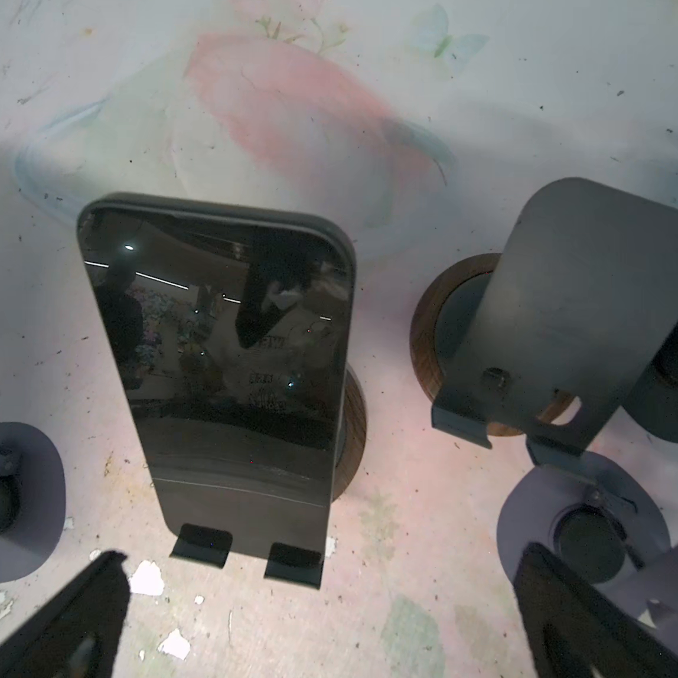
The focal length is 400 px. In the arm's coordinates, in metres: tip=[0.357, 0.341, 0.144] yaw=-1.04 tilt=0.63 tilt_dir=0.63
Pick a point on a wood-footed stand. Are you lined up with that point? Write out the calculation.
Wood-footed stand: pixel (355, 436)
Going straight down, the gripper lands at: (321, 511)
Error right in the picture ≈ 0.015 m
Error up in the picture ≈ 0.020 m
Picture right, in the arm's axes = (cos(yaw), sin(yaw)) = (cos(-1.04), sin(-1.04)) = (0.506, -0.862)
Picture up, in the arm's axes = (-sin(yaw), cos(yaw)) = (0.862, 0.506)
Move = error right × picture right + error up × picture up = 0.015 × (0.506, -0.862) + 0.020 × (0.862, 0.506) = (0.025, -0.003) m
Target = tip + move = (0.357, 0.341) + (0.025, -0.003) = (0.382, 0.338) m
Distance to move = √(0.025² + (-0.003)²) = 0.025 m
Lined up (within 0.02 m)? 0.025 ≥ 0.02, so no
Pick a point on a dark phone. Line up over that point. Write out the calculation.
Dark phone: pixel (224, 362)
Going straight down, the gripper lands at: (321, 511)
Error right in the picture ≈ -0.025 m
Error up in the picture ≈ 0.047 m
Picture right, in the arm's axes = (cos(yaw), sin(yaw)) = (cos(-1.04), sin(-1.04)) = (0.506, -0.862)
Picture up, in the arm's axes = (-sin(yaw), cos(yaw)) = (0.862, 0.506)
Move = error right × picture right + error up × picture up = -0.025 × (0.506, -0.862) + 0.047 × (0.862, 0.506) = (0.028, 0.045) m
Target = tip + move = (0.357, 0.341) + (0.028, 0.045) = (0.385, 0.386) m
Distance to move = √(0.028² + 0.045²) = 0.053 m
Lined up to begin with (within 0.02 m)? 0.053 ≥ 0.02, so no
